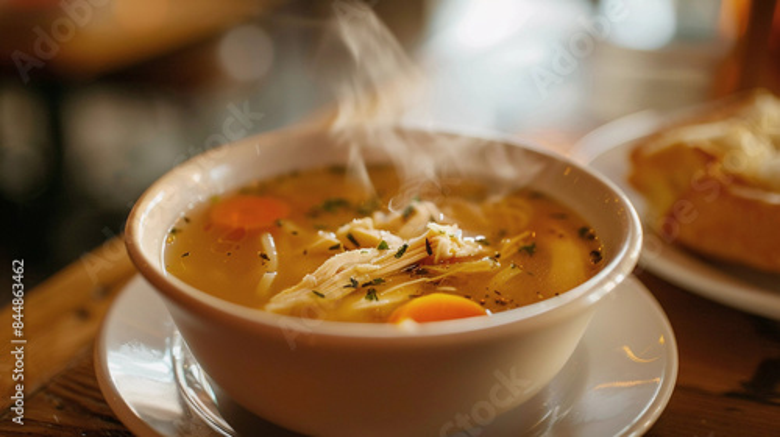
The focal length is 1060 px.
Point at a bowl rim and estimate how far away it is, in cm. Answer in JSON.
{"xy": [359, 328], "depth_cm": 28.4}
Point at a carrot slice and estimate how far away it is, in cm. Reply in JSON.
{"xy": [436, 308], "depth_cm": 33.2}
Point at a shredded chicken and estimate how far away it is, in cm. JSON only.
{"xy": [372, 262], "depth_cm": 36.6}
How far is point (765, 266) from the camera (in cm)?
41.3
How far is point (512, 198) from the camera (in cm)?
42.4
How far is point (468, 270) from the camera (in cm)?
36.7
